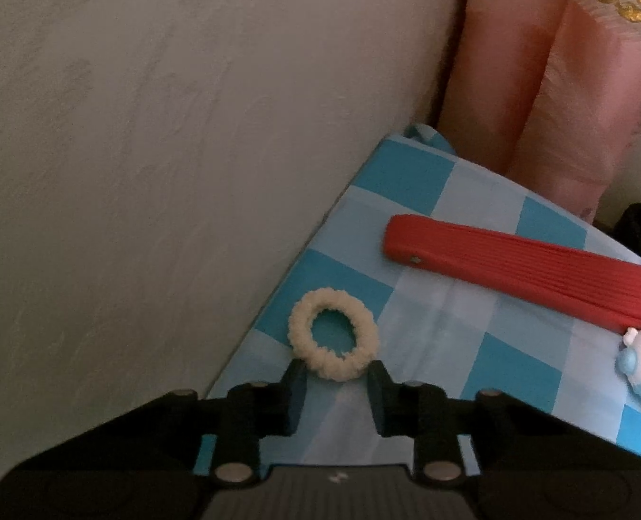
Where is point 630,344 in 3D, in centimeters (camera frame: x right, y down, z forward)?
(17.9, 4.6, 14.2)

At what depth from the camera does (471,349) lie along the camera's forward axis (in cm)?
16.5

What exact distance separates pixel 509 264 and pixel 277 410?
0.490ft

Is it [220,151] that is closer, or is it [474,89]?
[220,151]

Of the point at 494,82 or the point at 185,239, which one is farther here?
the point at 494,82

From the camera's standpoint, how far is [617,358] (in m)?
0.150

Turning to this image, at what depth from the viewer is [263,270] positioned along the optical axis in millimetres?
166

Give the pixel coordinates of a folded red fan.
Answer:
(532, 269)

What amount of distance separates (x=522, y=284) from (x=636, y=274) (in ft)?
0.308

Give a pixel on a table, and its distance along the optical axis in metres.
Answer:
[442, 326], 0.172 metres

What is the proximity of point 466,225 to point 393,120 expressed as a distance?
0.347ft

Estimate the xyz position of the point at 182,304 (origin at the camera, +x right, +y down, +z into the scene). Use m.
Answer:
(-0.048, 0.015, 0.117)

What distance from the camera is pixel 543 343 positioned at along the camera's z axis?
0.164 meters

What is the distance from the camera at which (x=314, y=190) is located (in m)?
0.178

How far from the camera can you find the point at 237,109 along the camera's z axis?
9.8 centimetres

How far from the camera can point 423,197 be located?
215 mm

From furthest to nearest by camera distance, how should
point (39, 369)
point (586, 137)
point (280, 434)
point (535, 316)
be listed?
point (586, 137) → point (535, 316) → point (280, 434) → point (39, 369)

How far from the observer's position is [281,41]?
0.098 meters
